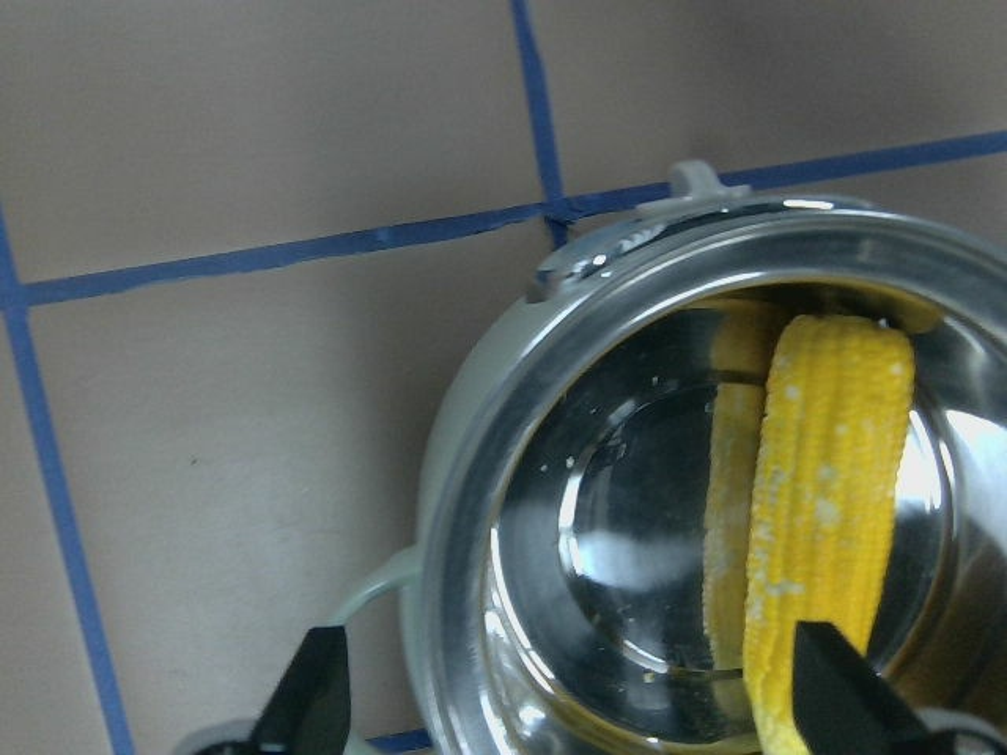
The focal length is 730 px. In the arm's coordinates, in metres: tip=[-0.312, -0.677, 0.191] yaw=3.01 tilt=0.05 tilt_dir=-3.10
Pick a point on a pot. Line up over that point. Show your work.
Pot: at (551, 574)
Going straight down, the gripper lands at: (522, 493)
Error right in the picture ≈ 0.012 m
Error up in the picture ≈ -0.037 m
Picture right, in the arm's axes = (cos(yaw), sin(yaw)) = (cos(3.01), sin(3.01)) = (-0.991, 0.131)
Picture up, in the arm's axes = (-sin(yaw), cos(yaw)) = (-0.131, -0.991)
Move = error right × picture right + error up × picture up = 0.012 × (-0.991, 0.131) + (-0.037) × (-0.131, -0.991) = (-0.007, 0.038) m
Goal = tip + move = (-0.312, -0.677) + (-0.007, 0.038) = (-0.319, -0.639) m
Distance to move = √((-0.007)² + 0.038²) = 0.039 m
Lined up to begin with (within 0.02 m)? 0.039 ≥ 0.02, so no
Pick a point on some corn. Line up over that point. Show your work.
Corn: at (841, 373)
Going straight down, the gripper lands at: (522, 493)
Error right in the picture ≈ 0.112 m
Error up in the picture ≈ 0.049 m
Picture right, in the arm's axes = (cos(yaw), sin(yaw)) = (cos(3.01), sin(3.01)) = (-0.991, 0.131)
Picture up, in the arm's axes = (-sin(yaw), cos(yaw)) = (-0.131, -0.991)
Move = error right × picture right + error up × picture up = 0.112 × (-0.991, 0.131) + 0.049 × (-0.131, -0.991) = (-0.117, -0.034) m
Goal = tip + move = (-0.312, -0.677) + (-0.117, -0.034) = (-0.429, -0.711) m
Distance to move = √((-0.117)² + (-0.034)²) = 0.122 m
Lined up to begin with (within 0.02 m)? 0.122 ≥ 0.02, so no
